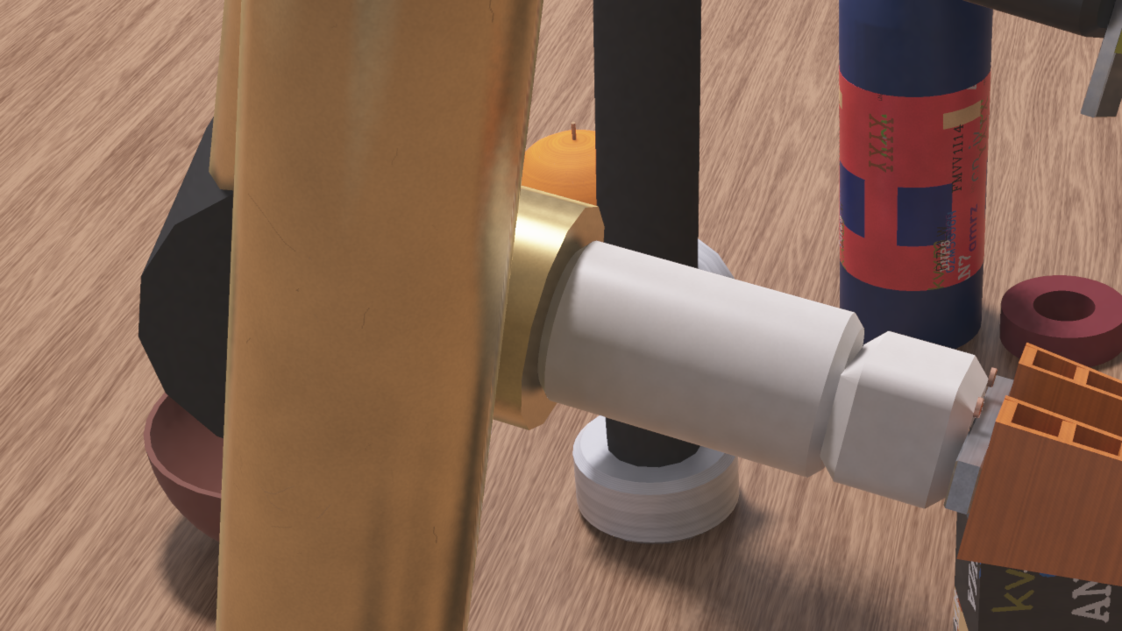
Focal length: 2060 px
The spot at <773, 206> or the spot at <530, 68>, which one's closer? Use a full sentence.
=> Of the spot at <530, 68> and the spot at <773, 206>, the lower depth value goes to the spot at <530, 68>.
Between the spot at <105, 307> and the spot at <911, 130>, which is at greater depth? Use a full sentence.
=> Of the spot at <105, 307> and the spot at <911, 130>, the one farther from the camera is the spot at <105, 307>.
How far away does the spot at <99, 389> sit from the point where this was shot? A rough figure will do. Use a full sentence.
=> The distance from the camera to the spot at <99, 389> is 112 cm.
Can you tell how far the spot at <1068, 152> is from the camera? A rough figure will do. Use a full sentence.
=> From the viewpoint of this photo, the spot at <1068, 152> is 128 cm away.
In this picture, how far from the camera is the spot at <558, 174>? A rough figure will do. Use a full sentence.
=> Along the camera's viewing axis, the spot at <558, 174> is 115 cm out.
